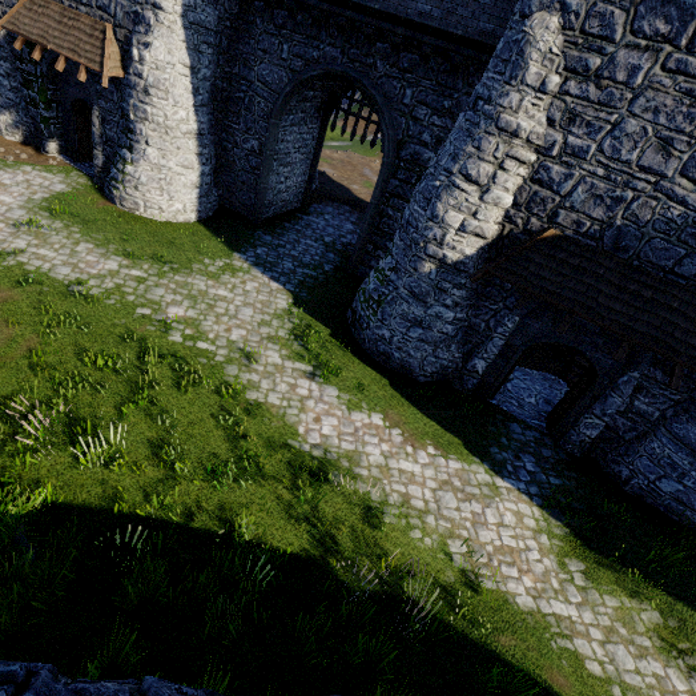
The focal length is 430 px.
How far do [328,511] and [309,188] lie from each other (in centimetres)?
1652

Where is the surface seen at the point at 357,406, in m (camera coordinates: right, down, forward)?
(0.21, 1.55, 11.55)

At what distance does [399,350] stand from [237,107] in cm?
1188

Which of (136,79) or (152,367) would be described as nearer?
(152,367)

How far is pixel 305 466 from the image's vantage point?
959 centimetres

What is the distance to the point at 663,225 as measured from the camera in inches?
381

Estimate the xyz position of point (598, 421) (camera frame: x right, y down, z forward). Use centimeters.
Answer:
(669, 194, 1211)

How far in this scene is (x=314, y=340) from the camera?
13214mm

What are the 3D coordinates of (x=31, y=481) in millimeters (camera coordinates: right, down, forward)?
(-5783, 2417, 7452)

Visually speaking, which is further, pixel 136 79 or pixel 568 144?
pixel 136 79

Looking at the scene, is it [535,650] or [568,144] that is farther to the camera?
[568,144]

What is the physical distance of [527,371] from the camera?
50.9 feet

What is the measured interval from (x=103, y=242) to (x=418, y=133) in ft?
36.7

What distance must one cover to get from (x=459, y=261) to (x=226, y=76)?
475 inches

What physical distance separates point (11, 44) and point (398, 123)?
1620cm

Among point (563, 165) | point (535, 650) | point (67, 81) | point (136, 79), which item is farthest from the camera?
point (67, 81)

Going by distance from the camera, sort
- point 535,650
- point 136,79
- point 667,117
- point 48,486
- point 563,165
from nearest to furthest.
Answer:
point 48,486
point 535,650
point 667,117
point 563,165
point 136,79

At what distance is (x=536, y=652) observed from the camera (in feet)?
25.8

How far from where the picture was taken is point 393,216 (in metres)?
15.6

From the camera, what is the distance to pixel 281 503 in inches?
343

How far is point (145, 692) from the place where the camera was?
334 cm

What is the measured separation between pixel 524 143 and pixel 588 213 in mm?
2202

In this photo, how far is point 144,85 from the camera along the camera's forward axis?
13498mm
